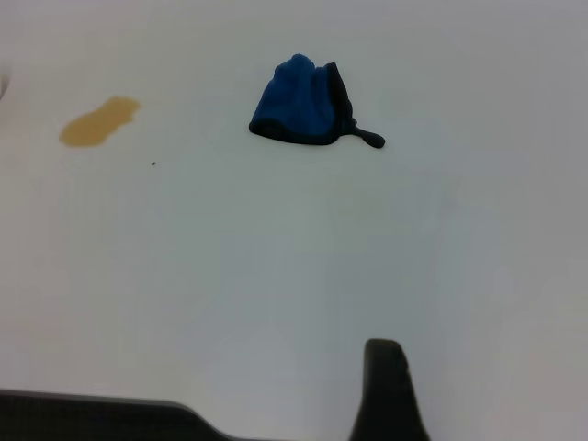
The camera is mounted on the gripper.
What length does the stain near column 88, row 130 have? Give it in centimetres.
=> 9.3 cm
